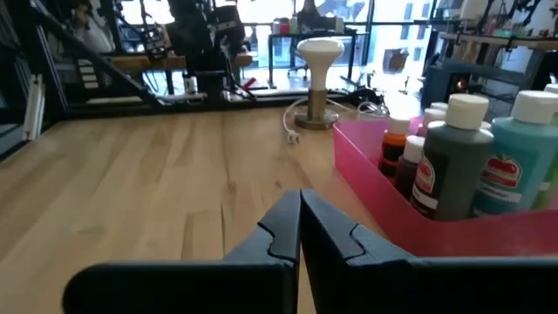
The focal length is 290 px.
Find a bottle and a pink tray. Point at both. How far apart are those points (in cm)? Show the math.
Bottle: at (458, 142), depth: about 22.2 cm
Pink tray: at (510, 235), depth: about 26.1 cm
Gap across the image: about 11.3 cm
Depth gap = 26.1 - 22.2 = 3.9 cm
Total distance = sqrt(gap across the image^2 + depth gap^2) = sqrt(11.3^2 + 3.9^2) = 12.0 cm
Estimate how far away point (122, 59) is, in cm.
155.6
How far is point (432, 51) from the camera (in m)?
3.981
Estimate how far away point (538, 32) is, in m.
2.868
